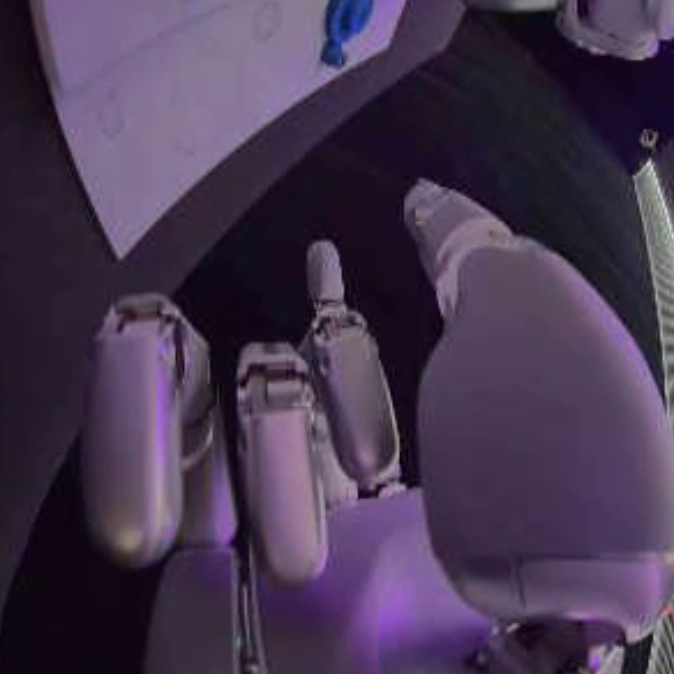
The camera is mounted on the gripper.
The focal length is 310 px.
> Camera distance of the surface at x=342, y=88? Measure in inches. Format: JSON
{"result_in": 14.2}
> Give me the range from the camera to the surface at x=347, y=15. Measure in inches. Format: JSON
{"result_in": 8.7}
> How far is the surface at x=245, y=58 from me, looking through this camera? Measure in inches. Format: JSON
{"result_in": 7.3}
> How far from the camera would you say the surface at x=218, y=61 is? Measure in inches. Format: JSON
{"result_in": 6.5}
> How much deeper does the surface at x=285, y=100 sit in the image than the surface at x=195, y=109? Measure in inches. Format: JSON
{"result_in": 3.3}
